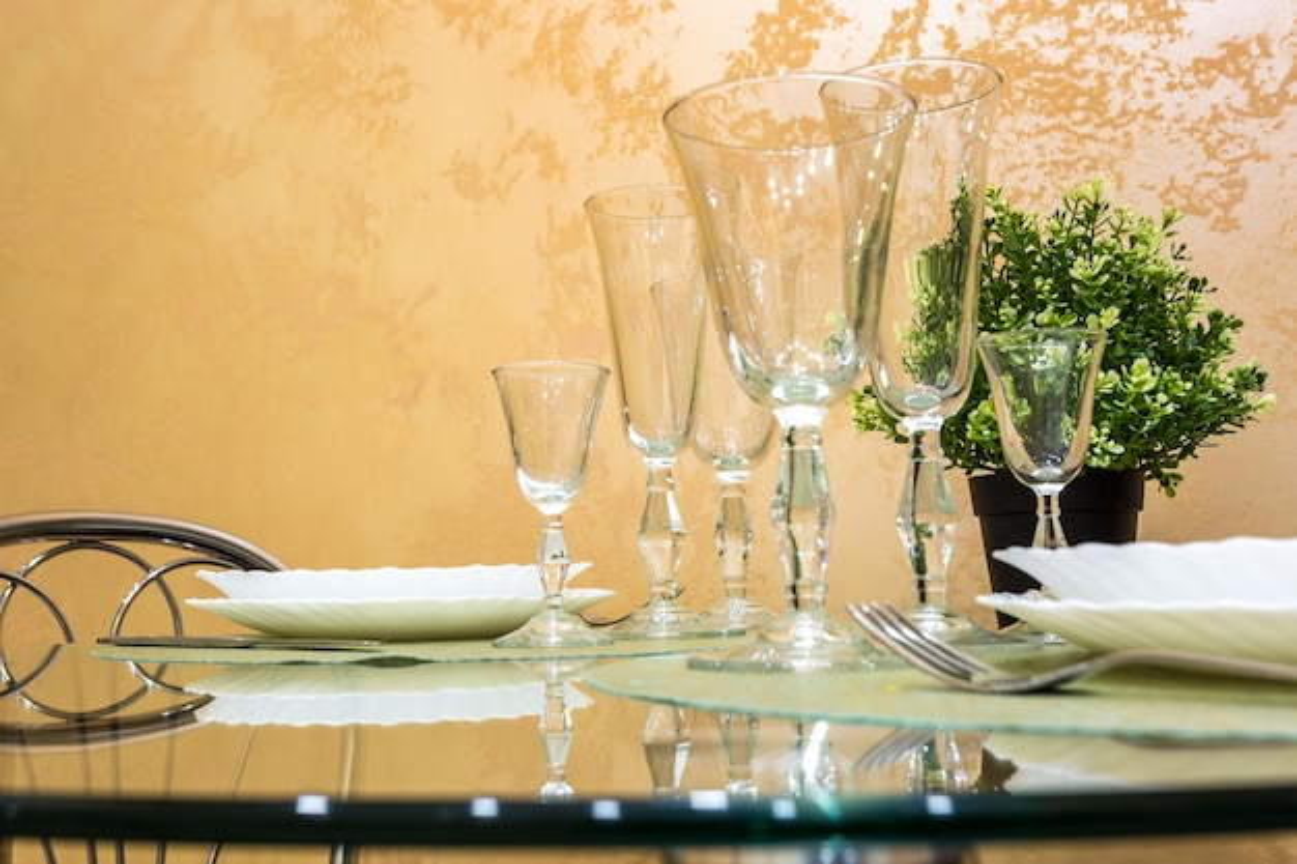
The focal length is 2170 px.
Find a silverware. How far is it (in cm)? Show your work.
Pixel: (243, 643)
Endpoints: (100, 641), (384, 643)
Size in pixels = √((384 − 100)² + (643 − 641)²) = 284 px
True size ≈ 12.1 cm
Distance = focal length × true size / size in pixels = 2170 × 12.1 / 284 = 92.5 cm
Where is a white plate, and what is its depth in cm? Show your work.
Pixel: (394, 614)
Endpoints: (187, 601), (610, 593)
Size in pixels = √((610 − 187)² + (601 − 593)²) = 423 px
True size ≈ 18.0 cm
Distance = focal length × true size / size in pixels = 2170 × 18.0 / 423 = 92.3 cm
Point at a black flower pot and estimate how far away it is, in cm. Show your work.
Pixel: (1080, 516)
Endpoints: (983, 531), (1142, 496)
Size in pixels = √((1142 − 983)² + (531 − 496)²) = 163 px
True size ≈ 9.1 cm
Distance = focal length × true size / size in pixels = 2170 × 9.1 / 163 = 121.1 cm
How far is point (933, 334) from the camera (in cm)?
88.2
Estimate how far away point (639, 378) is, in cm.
97.9
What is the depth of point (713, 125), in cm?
74.9
